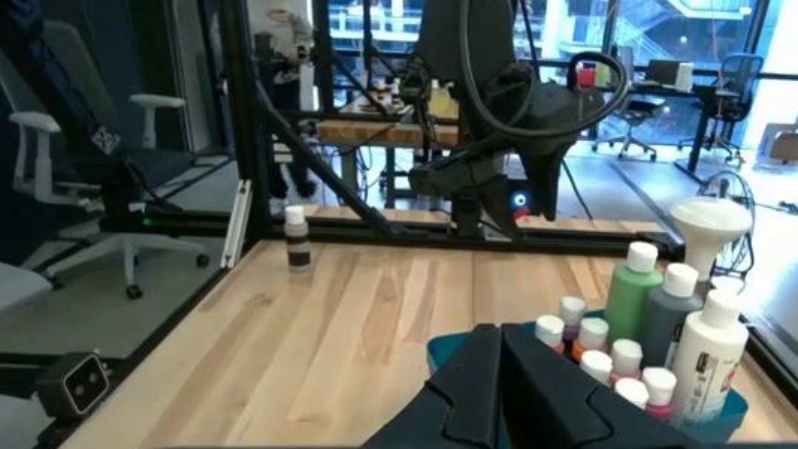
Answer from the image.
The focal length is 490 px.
Figure out whether the big green bottle at (635, 279) or the tall white bottle at (715, 336) is nearer the camera. Answer: the tall white bottle
What size is the tall white bottle at (715, 336) along its longest edge in cm? Roughly is fine. Answer: 12 centimeters
